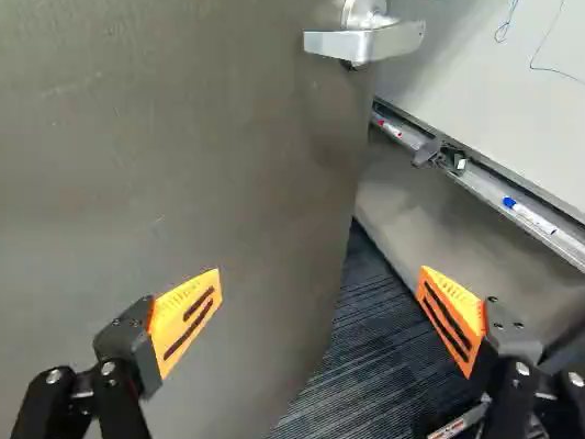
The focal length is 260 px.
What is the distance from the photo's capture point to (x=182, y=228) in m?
0.24

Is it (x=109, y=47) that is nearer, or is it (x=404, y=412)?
(x=109, y=47)

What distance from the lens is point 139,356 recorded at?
11.5cm

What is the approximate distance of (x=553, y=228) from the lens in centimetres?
51.3

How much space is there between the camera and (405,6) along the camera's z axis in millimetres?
780

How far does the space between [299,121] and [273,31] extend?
0.306 ft

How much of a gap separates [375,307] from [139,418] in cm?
117.3

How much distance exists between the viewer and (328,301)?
0.72 meters

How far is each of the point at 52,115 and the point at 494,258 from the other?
105.8 centimetres

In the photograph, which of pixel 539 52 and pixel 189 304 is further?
pixel 539 52

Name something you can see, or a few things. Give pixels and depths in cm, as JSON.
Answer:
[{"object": "door", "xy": [164, 160], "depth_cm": 20.2}, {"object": "whiteboard", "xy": [469, 55], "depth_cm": 62.7}]

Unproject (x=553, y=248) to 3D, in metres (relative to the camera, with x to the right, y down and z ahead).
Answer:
(0.543, 0.061, 0.492)

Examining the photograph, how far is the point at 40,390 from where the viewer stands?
0.331 feet

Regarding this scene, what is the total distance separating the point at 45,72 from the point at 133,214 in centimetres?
9.7

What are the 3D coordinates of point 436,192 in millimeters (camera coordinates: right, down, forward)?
(577, -108, 1000)

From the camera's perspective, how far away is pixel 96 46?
0.474ft

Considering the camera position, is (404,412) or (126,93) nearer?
(126,93)

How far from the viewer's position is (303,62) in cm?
26.2
